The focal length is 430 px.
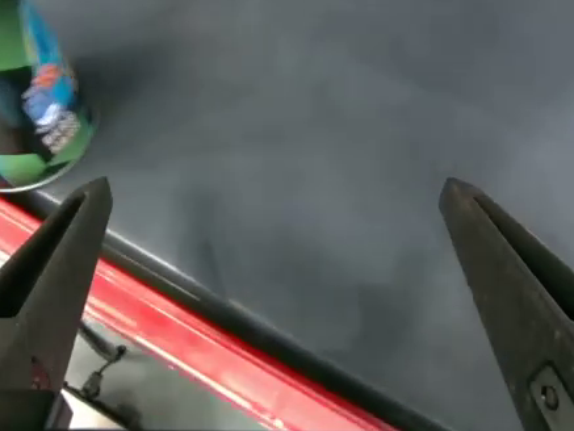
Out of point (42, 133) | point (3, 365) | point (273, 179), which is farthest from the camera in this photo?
point (273, 179)

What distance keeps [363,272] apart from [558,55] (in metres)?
0.155

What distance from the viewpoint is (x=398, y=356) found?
160 mm

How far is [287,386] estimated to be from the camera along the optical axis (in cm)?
16.2

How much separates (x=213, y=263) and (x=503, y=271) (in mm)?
103

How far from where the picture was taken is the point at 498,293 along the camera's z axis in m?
0.097

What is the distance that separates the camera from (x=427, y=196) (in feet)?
0.616

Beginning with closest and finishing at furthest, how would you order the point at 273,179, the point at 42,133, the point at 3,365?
the point at 3,365
the point at 42,133
the point at 273,179

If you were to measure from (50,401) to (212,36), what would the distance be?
193 millimetres

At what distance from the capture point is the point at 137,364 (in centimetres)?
98.4

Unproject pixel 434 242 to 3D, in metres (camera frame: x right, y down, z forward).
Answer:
(0.058, 0.011, 0.180)

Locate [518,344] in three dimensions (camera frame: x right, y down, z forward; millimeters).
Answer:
(45, 26, 91)

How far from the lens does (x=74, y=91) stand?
158mm

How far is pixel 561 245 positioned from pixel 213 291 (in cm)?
14.0

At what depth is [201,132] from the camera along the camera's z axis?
18.9 cm

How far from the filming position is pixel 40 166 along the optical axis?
6.35 inches

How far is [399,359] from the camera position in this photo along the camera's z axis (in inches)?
6.30

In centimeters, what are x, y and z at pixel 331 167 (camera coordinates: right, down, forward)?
(1.9, -2.1, 18.8)

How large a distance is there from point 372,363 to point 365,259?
39 mm

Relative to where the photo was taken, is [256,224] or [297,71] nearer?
[256,224]

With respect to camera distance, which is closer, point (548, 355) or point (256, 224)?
point (548, 355)

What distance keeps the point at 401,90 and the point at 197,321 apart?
0.459ft

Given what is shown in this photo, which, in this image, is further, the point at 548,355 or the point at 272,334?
the point at 272,334
